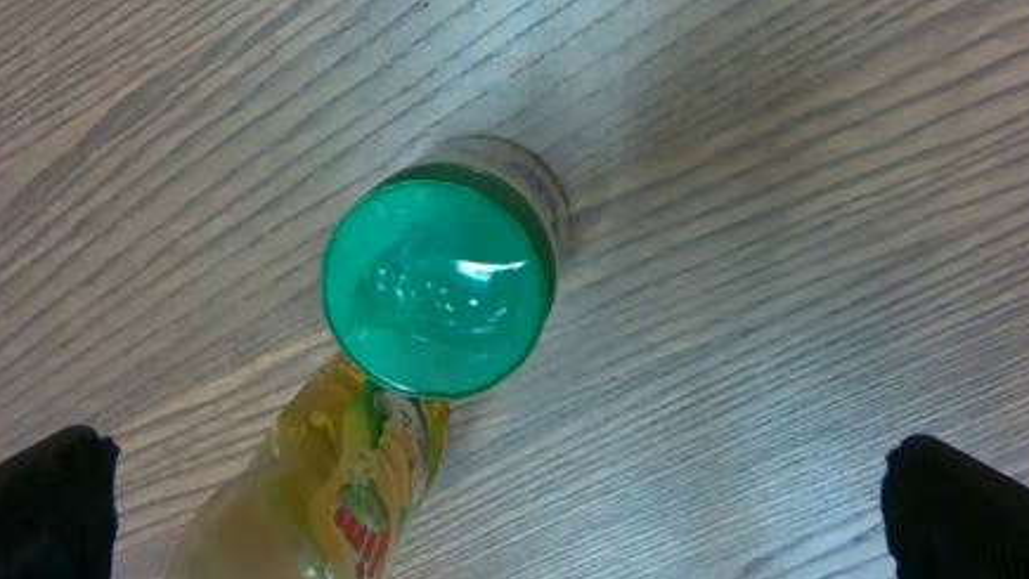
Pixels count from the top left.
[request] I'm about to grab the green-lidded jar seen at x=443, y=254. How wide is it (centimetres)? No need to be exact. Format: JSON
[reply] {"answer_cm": 6}
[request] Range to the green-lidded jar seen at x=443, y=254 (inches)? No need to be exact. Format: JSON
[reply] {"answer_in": 8}
